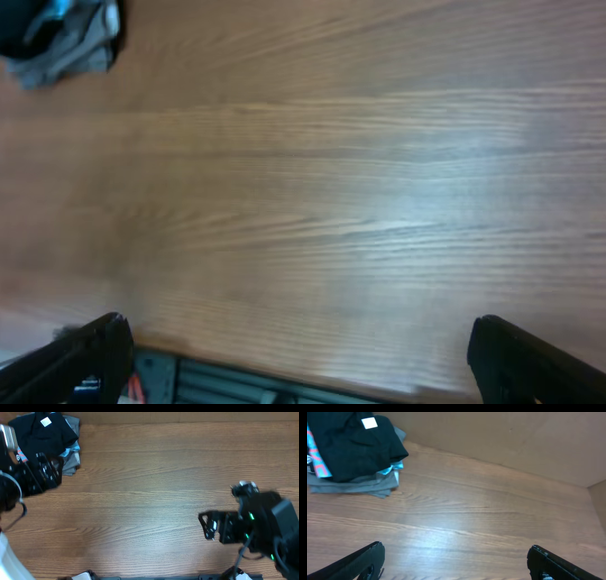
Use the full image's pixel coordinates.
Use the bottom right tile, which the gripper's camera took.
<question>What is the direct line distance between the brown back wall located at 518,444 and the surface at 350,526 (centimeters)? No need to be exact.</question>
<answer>Estimated: 72 cm.</answer>
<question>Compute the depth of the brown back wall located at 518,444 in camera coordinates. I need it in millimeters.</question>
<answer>It's roughly 672 mm from the lens.</answer>
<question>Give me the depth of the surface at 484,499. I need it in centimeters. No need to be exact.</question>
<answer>It's about 69 cm away.</answer>
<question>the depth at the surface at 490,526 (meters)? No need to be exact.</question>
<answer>Close to 0.65 m.</answer>
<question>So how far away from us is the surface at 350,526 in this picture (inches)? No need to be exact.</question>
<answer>Roughly 19 in from the viewpoint.</answer>
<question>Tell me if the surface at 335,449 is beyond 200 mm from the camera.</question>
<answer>yep</answer>
